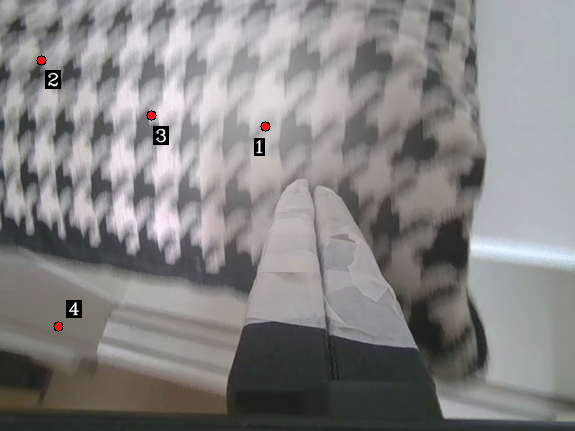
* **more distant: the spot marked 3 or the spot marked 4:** the spot marked 4
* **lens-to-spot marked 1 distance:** 0.16 metres
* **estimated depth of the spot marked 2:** 0.19 metres
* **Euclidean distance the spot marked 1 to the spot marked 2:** 0.13 metres
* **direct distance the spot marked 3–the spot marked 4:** 0.57 metres
